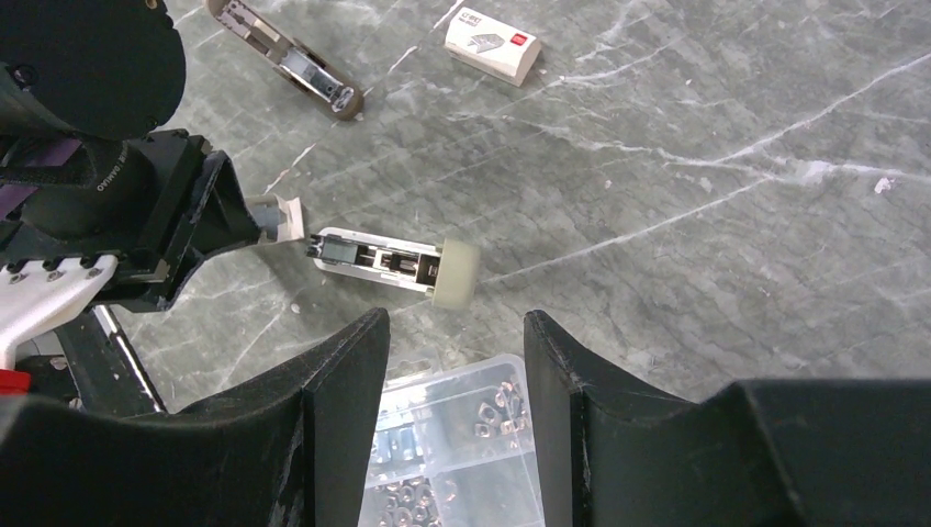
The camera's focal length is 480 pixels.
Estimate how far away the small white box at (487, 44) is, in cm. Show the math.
Actual size ≈ 5.8 cm
Endpoints: (449, 27), (531, 63)
Size in the image = √((531 − 449)² + (63 − 27)²) = 90 px
Depth = focal length × actual size / size in the image = 480 × 5.8 / 90 = 30.9 cm
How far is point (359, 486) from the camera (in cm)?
11.1
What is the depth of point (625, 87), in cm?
28.9
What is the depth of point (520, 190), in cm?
30.1
